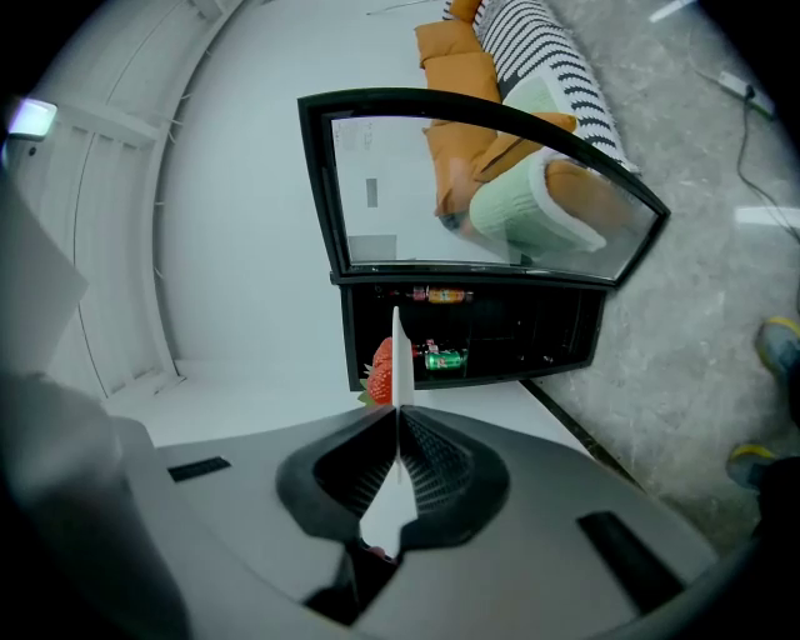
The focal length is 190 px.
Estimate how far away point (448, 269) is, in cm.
45.5
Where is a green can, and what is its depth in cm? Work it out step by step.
Location: (448, 360)
Endpoints: (425, 360), (464, 360)
Size in the image = 464 - 425 = 39 px
Physical size ≈ 13.5 cm
Distance = focal length × physical size / size in the image = 190 × 13.5 / 39 = 65.8 cm
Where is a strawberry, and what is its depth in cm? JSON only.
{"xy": [379, 383], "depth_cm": 15.1}
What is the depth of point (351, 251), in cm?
41.9
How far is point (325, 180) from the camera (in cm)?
27.6
